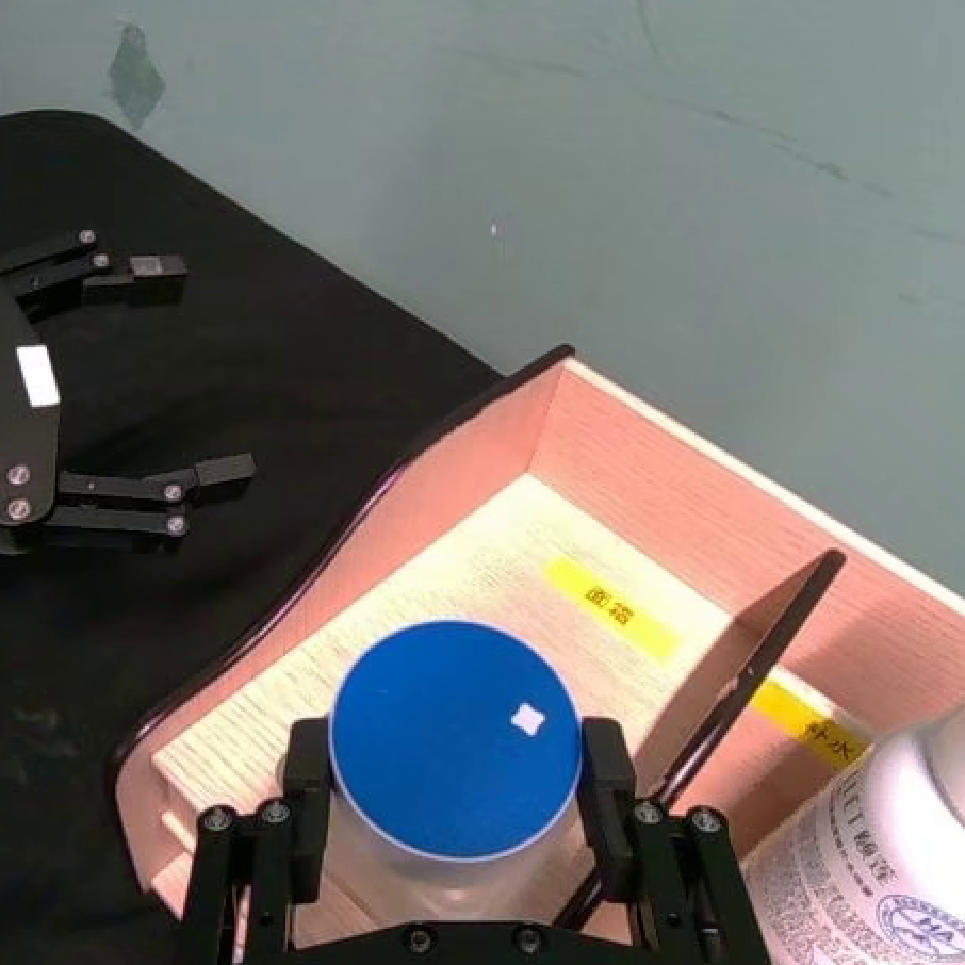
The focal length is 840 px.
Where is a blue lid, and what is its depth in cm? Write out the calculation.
Pixel: (454, 744)
Edges: (329, 740), (580, 740)
Apparent size = 580 - 329 = 251 px
Real size ≈ 4.8 cm
Distance = focal length × real size / apparent size = 840 × 4.8 / 251 = 16.1 cm
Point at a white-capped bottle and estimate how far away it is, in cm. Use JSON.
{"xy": [934, 848], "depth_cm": 15.6}
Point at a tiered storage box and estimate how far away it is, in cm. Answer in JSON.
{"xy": [382, 533], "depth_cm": 25.4}
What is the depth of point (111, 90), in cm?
64.6
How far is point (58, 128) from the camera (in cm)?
63.6
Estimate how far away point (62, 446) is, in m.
0.409
